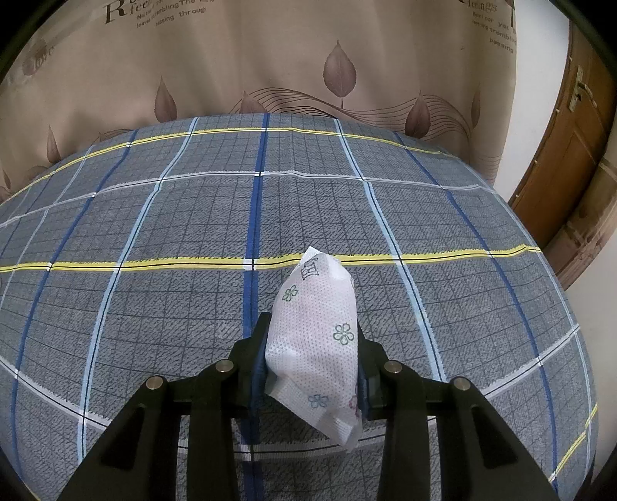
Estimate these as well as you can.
point x=291, y=206 z-depth (inches)	7.5
point x=319, y=434 z-depth (inches)	3.5
point x=310, y=157 z-depth (inches)	9.7
point x=418, y=338 z-depth (inches)	4.9
point x=305, y=359 z-depth (inches)	3.1
